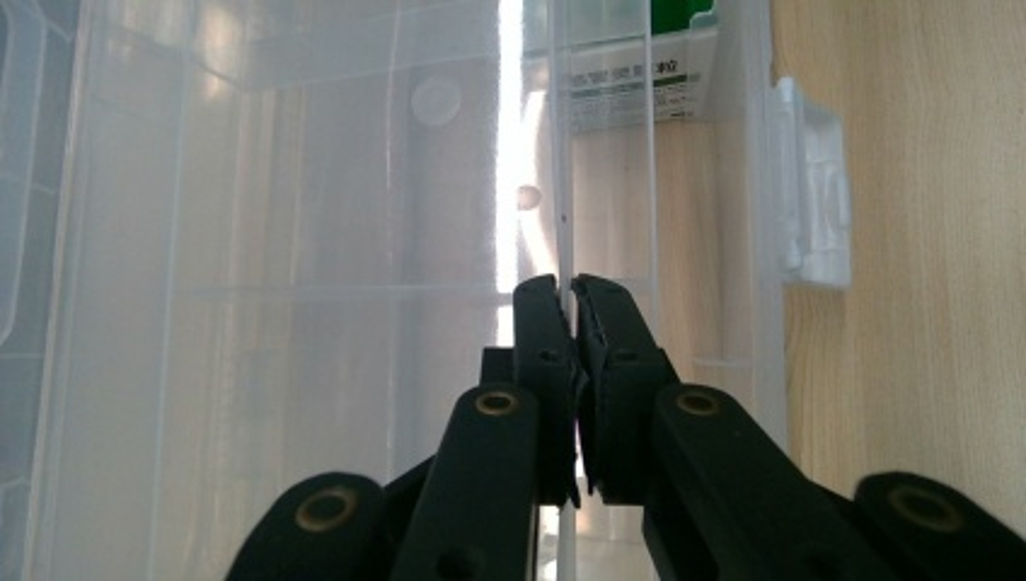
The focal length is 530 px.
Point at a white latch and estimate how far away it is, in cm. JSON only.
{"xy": [802, 209], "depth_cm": 16.4}
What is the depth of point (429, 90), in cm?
19.9
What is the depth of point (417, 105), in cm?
20.1
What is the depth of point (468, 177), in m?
0.192
